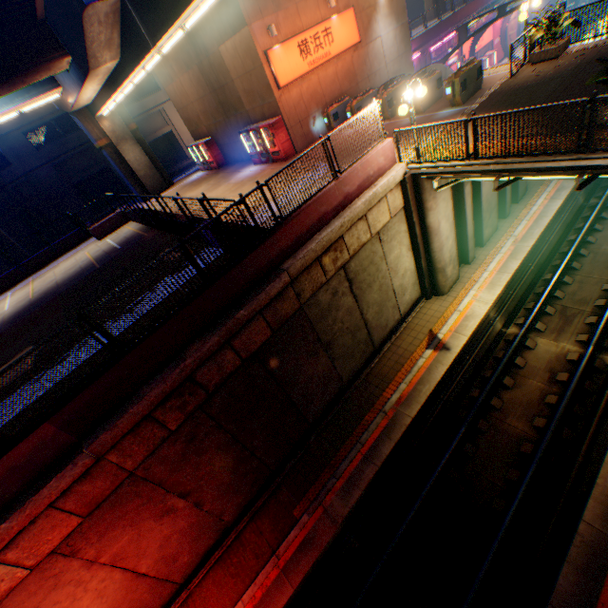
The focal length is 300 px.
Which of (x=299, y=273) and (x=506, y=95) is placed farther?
(x=506, y=95)

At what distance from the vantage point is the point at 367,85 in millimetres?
19156

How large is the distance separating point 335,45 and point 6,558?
23.3 meters

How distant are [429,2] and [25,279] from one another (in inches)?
2209

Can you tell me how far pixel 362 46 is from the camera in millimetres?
18109

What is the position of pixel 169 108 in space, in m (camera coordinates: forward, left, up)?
(33.66, 14.88, 21.61)

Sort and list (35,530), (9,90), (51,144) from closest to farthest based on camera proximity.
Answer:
(35,530), (9,90), (51,144)

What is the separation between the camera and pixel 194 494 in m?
8.68

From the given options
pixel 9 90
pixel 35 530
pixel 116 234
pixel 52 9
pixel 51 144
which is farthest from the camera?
pixel 51 144

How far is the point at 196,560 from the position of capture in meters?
9.41

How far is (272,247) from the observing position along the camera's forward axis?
27.3 feet

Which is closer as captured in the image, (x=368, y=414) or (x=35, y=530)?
(x=35, y=530)

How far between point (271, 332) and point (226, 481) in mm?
4867

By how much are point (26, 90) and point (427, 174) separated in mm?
20789

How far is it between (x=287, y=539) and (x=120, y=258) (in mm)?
14805

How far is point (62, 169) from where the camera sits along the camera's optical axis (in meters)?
29.8

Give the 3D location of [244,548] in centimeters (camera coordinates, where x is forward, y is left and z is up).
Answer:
(961, 188, -773)

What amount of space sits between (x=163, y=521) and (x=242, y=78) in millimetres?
19610

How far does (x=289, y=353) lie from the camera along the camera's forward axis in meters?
9.60

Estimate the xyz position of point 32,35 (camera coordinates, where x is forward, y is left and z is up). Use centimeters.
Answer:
(1209, 1078, 1067)

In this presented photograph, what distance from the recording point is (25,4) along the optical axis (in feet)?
37.0

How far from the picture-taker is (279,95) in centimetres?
1564
